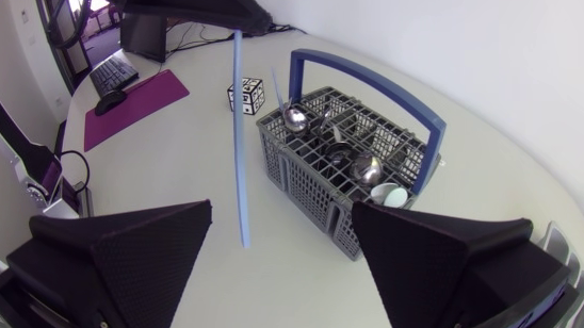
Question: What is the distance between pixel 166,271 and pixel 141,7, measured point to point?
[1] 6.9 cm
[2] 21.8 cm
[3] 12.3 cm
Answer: [3]

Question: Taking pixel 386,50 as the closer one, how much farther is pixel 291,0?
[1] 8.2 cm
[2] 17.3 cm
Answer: [2]

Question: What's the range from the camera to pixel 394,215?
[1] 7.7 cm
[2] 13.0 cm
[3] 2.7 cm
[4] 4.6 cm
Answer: [1]

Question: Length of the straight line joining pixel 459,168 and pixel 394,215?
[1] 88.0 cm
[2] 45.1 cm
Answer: [2]

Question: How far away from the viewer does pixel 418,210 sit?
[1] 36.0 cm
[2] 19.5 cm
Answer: [1]

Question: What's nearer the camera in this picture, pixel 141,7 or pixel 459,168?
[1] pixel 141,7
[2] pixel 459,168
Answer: [1]

